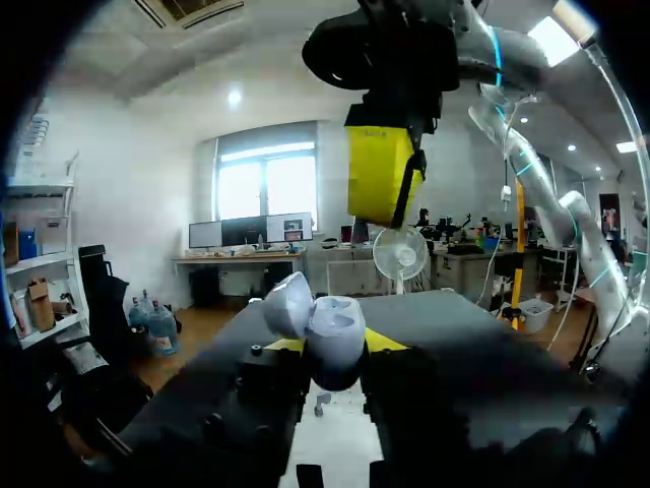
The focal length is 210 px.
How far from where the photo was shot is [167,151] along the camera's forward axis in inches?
78.29

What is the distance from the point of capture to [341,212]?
2842 millimetres

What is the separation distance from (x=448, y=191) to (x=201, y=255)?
3434 millimetres

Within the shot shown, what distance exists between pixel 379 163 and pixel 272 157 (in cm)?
323.1

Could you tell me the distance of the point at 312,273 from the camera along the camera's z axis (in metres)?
2.744

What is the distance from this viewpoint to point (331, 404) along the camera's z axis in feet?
0.735

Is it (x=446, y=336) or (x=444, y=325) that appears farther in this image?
(x=444, y=325)

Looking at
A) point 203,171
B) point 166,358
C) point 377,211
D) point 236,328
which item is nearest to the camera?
point 377,211

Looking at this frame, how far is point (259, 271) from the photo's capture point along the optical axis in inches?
111.28

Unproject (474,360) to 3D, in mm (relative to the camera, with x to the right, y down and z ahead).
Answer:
(238, 190, 269)

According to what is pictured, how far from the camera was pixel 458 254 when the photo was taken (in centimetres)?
137.4

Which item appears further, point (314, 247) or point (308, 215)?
point (314, 247)

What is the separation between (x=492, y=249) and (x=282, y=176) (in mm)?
2758

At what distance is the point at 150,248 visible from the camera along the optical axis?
183.7cm

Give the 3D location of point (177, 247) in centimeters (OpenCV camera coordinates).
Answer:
(-214.0, -1.7, 233.7)

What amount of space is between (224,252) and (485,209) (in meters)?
3.713

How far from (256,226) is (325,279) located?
3.636ft

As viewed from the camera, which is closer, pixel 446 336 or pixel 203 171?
pixel 446 336

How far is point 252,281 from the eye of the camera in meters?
2.841

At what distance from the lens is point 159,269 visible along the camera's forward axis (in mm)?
1982

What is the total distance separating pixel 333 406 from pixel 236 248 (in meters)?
2.416

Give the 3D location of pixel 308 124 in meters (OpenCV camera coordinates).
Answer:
(-0.382, -1.800, 2.714)

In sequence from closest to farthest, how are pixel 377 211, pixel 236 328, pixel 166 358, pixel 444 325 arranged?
1. pixel 377 211
2. pixel 444 325
3. pixel 236 328
4. pixel 166 358
